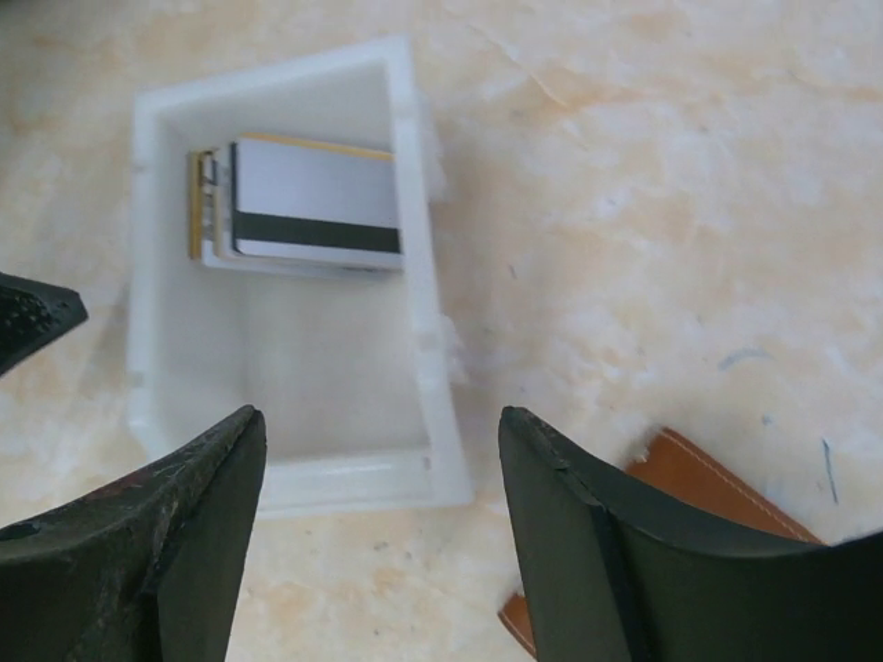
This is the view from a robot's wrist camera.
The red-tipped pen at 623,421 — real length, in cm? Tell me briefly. This photo doesn't show any red-tipped pen.
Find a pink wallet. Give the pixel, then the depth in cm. This photo doesn't show any pink wallet.
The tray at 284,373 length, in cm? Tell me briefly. Looks like 18.3 centimetres.
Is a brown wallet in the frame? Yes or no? Yes
